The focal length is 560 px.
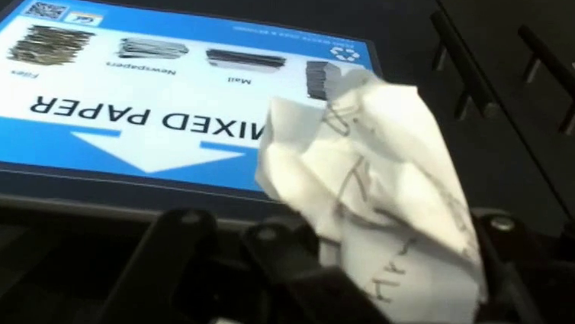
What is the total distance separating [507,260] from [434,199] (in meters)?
0.020

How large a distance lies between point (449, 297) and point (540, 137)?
11.79 inches

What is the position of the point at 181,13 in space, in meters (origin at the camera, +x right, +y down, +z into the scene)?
(-0.089, -0.125, 0.463)

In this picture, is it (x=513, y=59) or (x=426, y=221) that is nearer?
(x=426, y=221)

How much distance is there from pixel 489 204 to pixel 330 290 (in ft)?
0.793

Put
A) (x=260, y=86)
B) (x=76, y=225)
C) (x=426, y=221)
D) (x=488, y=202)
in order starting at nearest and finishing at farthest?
(x=426, y=221), (x=76, y=225), (x=488, y=202), (x=260, y=86)

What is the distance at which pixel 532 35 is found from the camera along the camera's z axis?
466 mm

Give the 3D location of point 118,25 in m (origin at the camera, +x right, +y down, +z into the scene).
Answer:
(-0.130, -0.105, 0.427)

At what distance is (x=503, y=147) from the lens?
36.9 cm

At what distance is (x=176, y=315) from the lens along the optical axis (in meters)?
0.101

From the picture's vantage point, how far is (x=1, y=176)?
0.910ft

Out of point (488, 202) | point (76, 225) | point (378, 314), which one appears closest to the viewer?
point (378, 314)

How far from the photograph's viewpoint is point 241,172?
1.003 feet

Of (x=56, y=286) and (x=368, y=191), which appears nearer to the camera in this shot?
(x=368, y=191)

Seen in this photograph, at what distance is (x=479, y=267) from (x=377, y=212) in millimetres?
25

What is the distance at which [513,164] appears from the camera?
353 mm

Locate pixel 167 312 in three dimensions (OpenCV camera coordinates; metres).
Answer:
(-0.021, 0.026, 0.098)

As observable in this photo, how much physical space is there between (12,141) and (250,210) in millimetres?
133

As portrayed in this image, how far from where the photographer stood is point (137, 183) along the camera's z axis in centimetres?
28.8

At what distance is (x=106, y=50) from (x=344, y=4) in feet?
0.814

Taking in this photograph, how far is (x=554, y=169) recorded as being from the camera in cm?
35.6

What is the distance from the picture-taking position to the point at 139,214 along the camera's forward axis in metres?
0.274

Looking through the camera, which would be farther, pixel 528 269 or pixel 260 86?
pixel 260 86
